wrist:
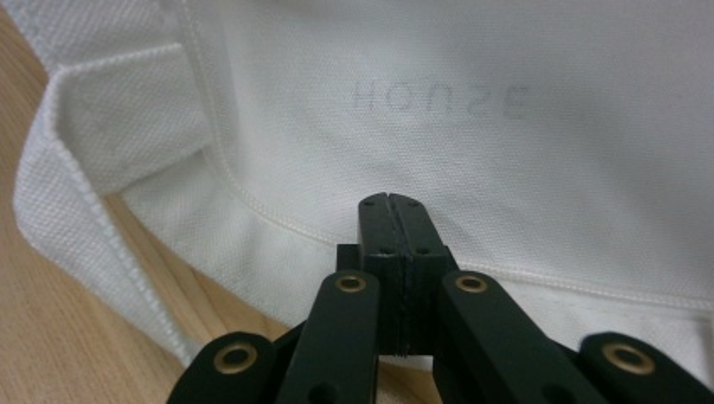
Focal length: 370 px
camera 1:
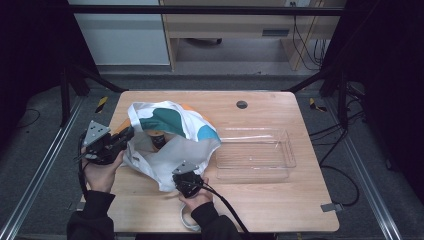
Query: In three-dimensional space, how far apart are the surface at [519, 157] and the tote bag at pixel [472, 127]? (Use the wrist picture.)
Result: About 0.014 m
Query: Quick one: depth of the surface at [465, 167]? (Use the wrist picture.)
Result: About 0.095 m
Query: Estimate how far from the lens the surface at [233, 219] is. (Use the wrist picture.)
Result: About 0.107 m
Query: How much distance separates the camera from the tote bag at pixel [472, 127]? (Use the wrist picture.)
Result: About 0.095 m
